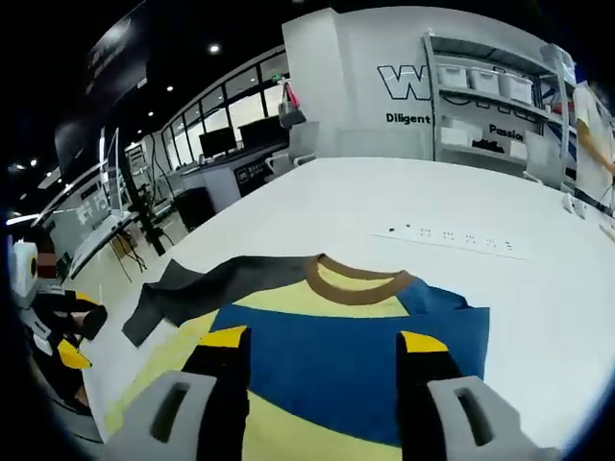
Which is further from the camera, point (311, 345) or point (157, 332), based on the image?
point (157, 332)

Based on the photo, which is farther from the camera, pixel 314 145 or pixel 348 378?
pixel 314 145

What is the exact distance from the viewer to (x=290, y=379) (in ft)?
0.497

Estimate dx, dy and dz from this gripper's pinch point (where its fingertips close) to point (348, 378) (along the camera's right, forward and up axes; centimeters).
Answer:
(1.4, 1.9, -6.6)

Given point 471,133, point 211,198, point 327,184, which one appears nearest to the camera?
point 327,184

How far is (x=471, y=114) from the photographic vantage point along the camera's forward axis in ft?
4.841

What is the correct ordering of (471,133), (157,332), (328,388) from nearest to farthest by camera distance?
(328,388), (157,332), (471,133)

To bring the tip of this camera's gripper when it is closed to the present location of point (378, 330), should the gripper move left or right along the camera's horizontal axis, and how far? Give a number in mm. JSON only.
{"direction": "right", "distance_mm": 47}

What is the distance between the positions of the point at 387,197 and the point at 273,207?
28.3 cm

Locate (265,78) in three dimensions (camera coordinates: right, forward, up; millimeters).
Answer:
(-935, 2590, 2821)

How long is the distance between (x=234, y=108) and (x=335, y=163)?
12.095 ft

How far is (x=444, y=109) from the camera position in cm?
159.9

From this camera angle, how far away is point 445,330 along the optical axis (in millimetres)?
160

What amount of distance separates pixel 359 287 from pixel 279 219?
0.266m

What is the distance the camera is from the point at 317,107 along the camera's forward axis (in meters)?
2.042

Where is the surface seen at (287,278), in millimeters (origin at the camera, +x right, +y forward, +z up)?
(-43, 271, -51)

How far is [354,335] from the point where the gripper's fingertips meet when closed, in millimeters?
72

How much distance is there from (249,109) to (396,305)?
4.044m

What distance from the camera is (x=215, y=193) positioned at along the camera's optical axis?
2.019m

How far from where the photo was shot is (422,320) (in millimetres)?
177

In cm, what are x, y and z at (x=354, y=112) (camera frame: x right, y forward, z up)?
(41.2, 204.8, 152.4)

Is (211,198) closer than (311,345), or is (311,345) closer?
(311,345)

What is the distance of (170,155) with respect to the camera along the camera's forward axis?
4.473 metres

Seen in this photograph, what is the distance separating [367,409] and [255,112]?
13.211 ft

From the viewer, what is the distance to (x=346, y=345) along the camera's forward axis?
176 mm

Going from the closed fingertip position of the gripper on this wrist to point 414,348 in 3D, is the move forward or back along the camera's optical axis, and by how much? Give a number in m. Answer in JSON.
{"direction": "back", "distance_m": 0.048}

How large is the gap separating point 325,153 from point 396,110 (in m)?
1.047
